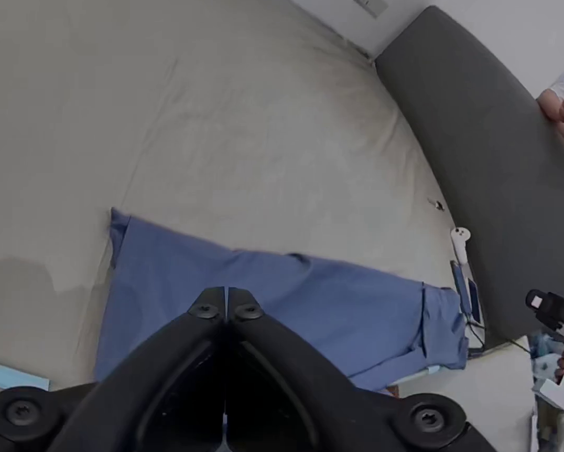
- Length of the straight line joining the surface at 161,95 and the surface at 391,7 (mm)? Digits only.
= 1476
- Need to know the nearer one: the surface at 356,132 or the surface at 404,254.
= surface at 404,254
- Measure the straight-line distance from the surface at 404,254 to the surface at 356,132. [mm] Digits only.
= 328
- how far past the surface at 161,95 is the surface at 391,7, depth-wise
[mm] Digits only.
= 862
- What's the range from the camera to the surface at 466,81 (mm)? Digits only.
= 984
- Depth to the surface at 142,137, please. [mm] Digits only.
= 295
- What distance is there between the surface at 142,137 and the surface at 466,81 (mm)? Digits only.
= 1243
